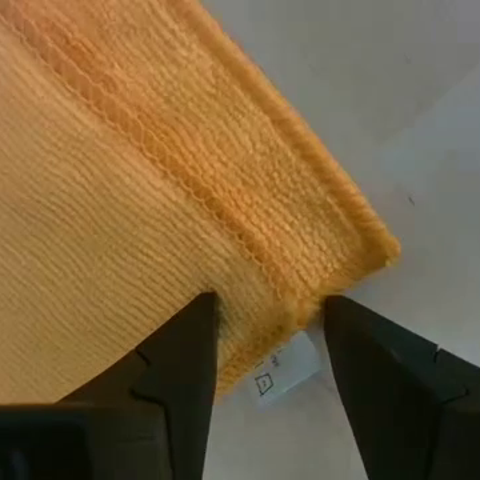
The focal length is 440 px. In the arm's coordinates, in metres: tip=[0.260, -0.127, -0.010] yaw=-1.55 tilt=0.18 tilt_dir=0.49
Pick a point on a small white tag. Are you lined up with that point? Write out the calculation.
Small white tag: at (276, 371)
Spot straight below the gripper: (284, 312)
Gap right in the picture ≈ -0.001 m
Gap up in the picture ≈ -0.018 m
Picture right, in the arm's axes = (cos(yaw), sin(yaw)) = (cos(-1.55), sin(-1.55)) = (0.021, -1.000)
Picture up, in the arm's axes = (-sin(yaw), cos(yaw)) = (1.000, 0.021)
Move = gap right × picture right + gap up × picture up = -0.001 × (0.021, -1.000) + (-0.018) × (1.000, 0.021) = (-0.018, 0.001) m
Target = tip + move = (0.260, -0.127) + (-0.018, 0.001) = (0.242, -0.126) m
Length of the move = √((-0.018)² + 0.001²) = 0.018 m
Lined up (within 0.02 m)? 0.018 < 0.02, so yes
